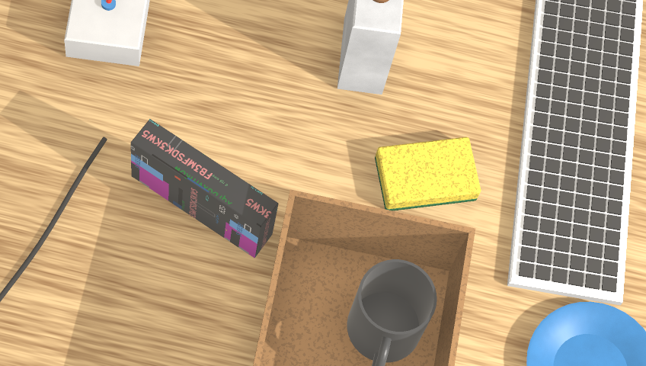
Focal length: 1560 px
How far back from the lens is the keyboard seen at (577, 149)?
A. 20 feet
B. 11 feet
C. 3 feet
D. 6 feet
D
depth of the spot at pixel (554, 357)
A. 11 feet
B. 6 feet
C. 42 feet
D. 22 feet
B
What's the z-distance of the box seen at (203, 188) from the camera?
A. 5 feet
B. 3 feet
A
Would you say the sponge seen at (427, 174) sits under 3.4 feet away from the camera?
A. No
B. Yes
A
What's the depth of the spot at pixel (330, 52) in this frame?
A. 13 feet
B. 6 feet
B
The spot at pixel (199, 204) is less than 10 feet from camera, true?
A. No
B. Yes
B
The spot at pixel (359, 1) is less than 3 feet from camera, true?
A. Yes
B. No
B
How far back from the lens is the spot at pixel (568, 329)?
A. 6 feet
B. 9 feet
A
